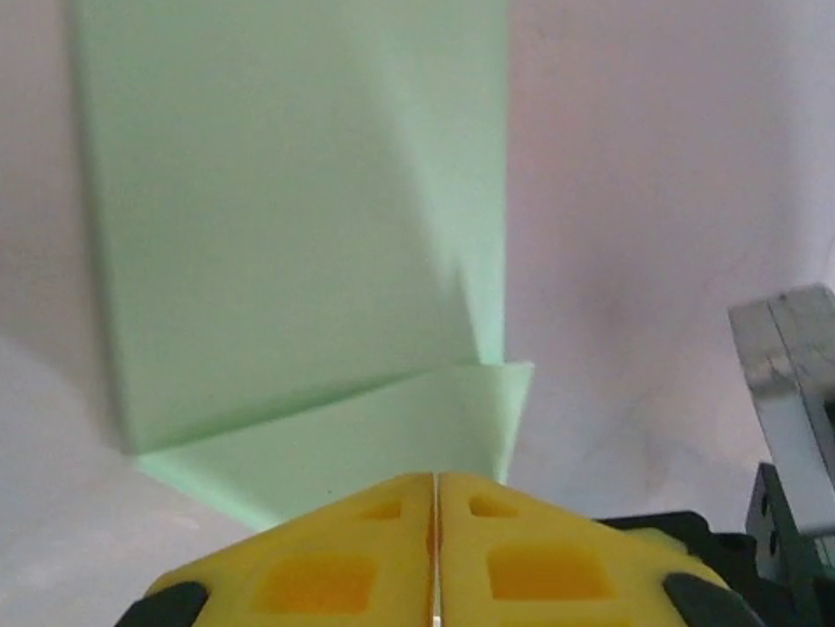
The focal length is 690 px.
sideways and vertical correction to aim the gripper at the paper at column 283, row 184? [centimetres] No need to be exact. -> Left: 3 cm, up: 2 cm
How far ahead of the fingertips, in the direction they point, is the paper? [centimetres] No need to be exact. -> About 6 cm
